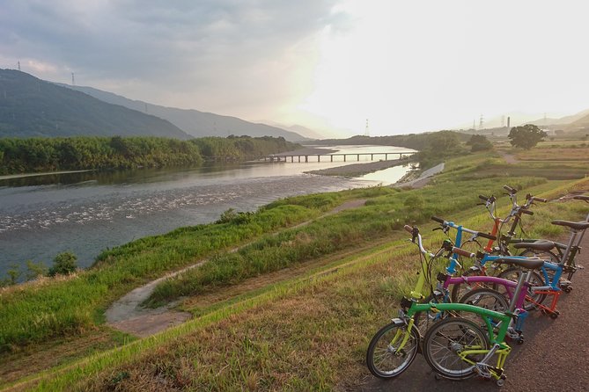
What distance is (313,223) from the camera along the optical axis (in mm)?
22891

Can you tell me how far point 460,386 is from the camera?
424 cm

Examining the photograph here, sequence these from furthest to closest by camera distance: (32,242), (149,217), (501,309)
(149,217) → (32,242) → (501,309)

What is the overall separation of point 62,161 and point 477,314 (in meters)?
92.7

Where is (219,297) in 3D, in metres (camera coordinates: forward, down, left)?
(13.24, 3.79, 2.79)

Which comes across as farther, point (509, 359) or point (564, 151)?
point (564, 151)

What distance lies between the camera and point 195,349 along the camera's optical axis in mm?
5188

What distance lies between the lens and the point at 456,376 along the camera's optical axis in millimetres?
4293

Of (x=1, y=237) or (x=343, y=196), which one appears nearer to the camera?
(x=1, y=237)

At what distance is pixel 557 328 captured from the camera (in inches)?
213

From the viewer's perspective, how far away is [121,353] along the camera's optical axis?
20.2ft

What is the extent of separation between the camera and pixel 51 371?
7.95 metres

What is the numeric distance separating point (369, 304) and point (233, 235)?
1606cm

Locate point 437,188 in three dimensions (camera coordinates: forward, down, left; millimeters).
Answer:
(35969, -759, -14457)

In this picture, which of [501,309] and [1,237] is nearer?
[501,309]

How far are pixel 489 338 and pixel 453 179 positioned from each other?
42728mm

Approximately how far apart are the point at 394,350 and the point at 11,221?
125 feet

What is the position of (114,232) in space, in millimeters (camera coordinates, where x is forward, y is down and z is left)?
(28047, 2888, 14195)

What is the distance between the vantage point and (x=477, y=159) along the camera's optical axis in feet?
205

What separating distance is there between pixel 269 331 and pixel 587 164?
4764 centimetres

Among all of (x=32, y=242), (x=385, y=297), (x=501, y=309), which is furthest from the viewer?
(x=32, y=242)

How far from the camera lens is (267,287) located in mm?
13125

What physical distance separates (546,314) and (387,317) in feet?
8.36
